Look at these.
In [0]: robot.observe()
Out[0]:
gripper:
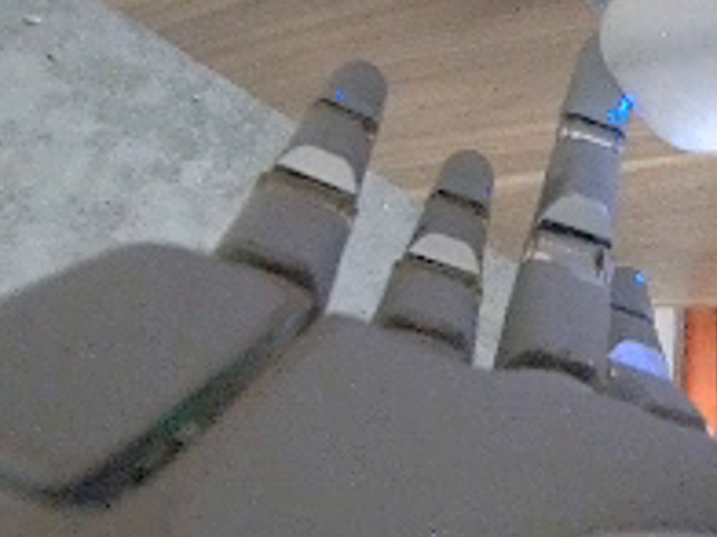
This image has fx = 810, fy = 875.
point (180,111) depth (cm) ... 42.4
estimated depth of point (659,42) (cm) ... 14.0
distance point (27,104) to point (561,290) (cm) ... 31.2
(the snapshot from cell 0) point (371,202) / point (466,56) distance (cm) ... 16.8
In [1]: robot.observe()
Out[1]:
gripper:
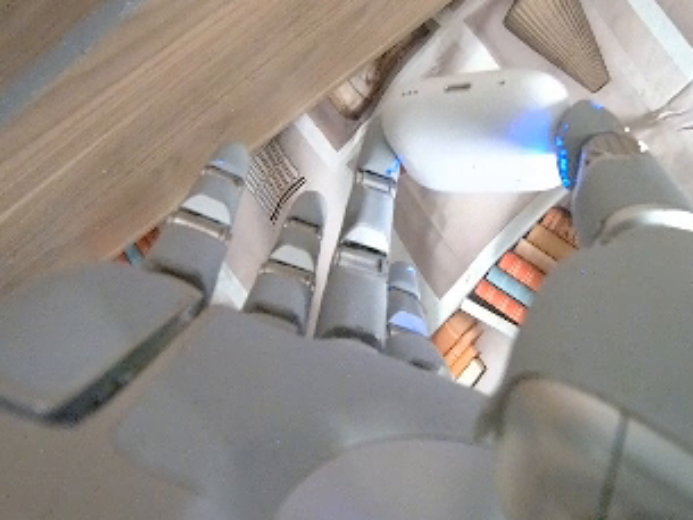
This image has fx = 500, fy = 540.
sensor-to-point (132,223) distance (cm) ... 58.8
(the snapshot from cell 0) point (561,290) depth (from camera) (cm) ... 13.0
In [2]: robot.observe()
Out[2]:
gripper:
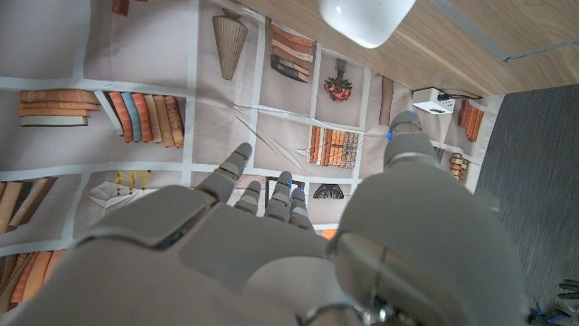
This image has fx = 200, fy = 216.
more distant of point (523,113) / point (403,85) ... point (523,113)
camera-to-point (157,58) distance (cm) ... 42.3
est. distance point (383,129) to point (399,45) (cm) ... 25.1
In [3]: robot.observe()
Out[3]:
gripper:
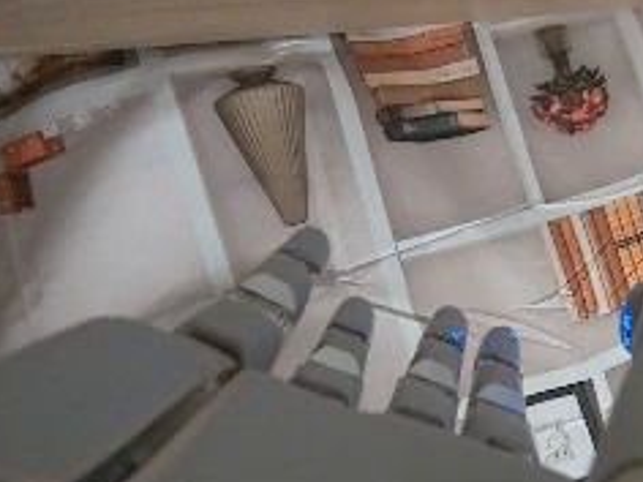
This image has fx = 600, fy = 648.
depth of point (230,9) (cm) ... 53.7
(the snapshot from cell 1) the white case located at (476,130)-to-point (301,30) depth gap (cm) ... 30.2
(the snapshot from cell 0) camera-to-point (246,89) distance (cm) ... 43.6
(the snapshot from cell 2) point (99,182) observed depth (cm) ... 40.5
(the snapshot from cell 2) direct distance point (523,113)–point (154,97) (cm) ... 216.6
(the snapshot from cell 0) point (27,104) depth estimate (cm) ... 39.0
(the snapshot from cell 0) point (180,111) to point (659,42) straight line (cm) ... 31.4
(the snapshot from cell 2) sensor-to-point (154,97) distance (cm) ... 43.7
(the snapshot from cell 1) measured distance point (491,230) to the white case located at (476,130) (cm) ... 39.1
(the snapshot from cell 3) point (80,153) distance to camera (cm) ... 56.3
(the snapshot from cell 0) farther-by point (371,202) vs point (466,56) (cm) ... 15.9
